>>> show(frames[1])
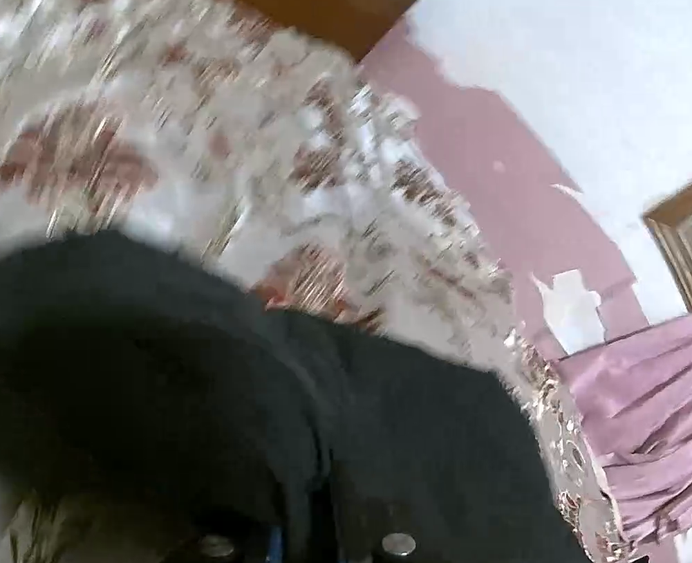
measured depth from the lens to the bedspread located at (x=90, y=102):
307 millimetres.
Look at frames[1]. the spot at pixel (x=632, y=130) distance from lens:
910 millimetres.
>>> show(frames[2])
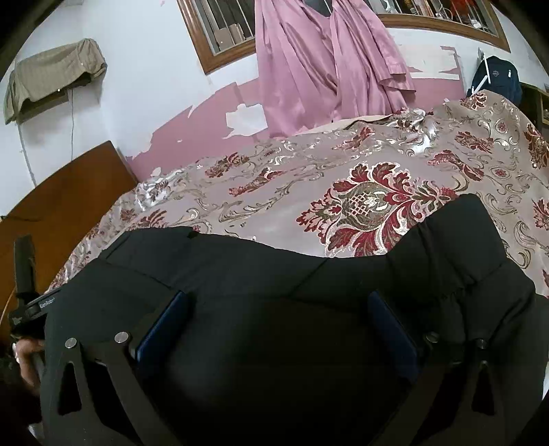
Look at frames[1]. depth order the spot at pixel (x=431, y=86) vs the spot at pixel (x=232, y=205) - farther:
The spot at pixel (x=431, y=86).
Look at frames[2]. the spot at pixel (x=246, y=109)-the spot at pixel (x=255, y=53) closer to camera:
The spot at pixel (x=255, y=53).
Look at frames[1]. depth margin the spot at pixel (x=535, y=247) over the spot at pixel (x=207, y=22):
477 millimetres.
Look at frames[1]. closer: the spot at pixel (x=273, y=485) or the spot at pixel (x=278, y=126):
The spot at pixel (x=273, y=485).
